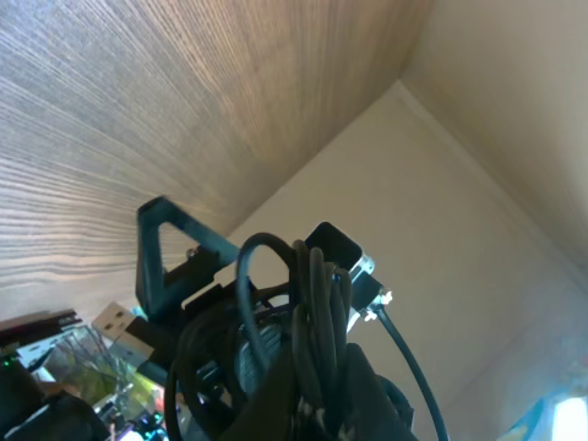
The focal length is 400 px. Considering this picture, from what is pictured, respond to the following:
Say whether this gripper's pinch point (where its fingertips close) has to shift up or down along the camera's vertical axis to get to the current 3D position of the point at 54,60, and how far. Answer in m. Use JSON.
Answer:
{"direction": "up", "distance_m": 0.121}

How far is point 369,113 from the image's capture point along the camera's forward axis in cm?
93.8

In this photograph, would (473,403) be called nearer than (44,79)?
No

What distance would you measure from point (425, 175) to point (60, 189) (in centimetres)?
78.3

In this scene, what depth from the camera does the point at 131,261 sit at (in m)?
0.587

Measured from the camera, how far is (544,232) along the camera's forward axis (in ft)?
2.934

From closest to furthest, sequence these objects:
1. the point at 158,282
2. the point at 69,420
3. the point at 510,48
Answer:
the point at 158,282 → the point at 69,420 → the point at 510,48

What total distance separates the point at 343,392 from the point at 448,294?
917mm

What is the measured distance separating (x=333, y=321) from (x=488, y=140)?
84.9 cm

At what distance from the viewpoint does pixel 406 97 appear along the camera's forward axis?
0.931 m

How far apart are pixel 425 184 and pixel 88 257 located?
72.2 cm

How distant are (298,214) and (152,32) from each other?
697 millimetres

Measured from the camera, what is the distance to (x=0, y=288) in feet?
1.240

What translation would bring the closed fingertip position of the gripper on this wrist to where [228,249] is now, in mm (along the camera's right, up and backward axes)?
(-46, 16, -153)

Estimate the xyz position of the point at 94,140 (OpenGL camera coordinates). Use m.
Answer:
(-0.146, 0.059, -0.304)

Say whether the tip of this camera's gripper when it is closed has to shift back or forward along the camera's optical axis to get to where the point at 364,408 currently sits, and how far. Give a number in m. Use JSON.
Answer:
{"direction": "back", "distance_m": 0.033}

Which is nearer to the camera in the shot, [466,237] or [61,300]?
[61,300]

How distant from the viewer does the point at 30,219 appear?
326 millimetres

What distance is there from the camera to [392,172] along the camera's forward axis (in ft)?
3.044

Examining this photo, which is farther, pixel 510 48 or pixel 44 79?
pixel 510 48

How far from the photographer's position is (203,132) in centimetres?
42.4

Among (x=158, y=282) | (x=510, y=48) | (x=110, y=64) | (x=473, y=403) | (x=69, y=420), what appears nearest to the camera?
(x=158, y=282)

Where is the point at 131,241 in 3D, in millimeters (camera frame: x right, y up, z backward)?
(-207, -28, -525)

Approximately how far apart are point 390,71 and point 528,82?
0.913ft

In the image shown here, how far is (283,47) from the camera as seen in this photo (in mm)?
398

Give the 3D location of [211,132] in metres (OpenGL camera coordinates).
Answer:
(-0.088, 0.095, -0.438)

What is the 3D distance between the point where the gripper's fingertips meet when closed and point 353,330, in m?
0.857
